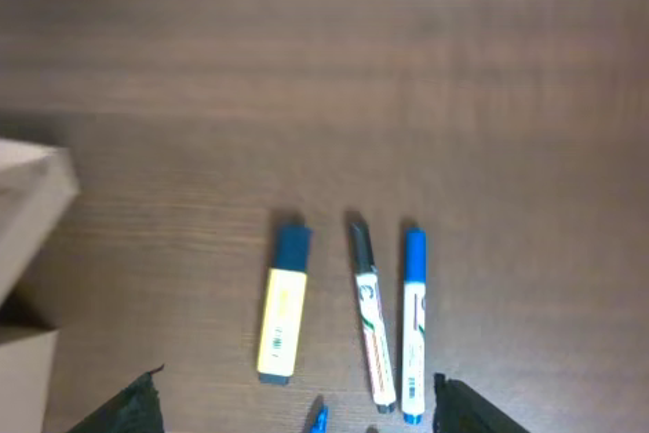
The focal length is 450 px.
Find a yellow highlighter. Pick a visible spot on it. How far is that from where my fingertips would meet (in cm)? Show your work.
Where the fingertips would meet: pixel (299, 401), depth ≈ 9.5 cm
Yellow highlighter: pixel (287, 277), depth ≈ 32.1 cm
Forward = object depth − fingertip depth = 32.1 − 9.5 = 22.6 cm
Right of the fingertips ≈ -0.9 cm
Down from the fingertips ≈ -0.6 cm
Straight-line distance = √(forward² + right² + down²) = √(22.6² + (-0.9)² + (-0.6)²) = 22.6 cm
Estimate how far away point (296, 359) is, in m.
0.336
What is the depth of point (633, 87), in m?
0.346
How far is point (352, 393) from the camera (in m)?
0.334
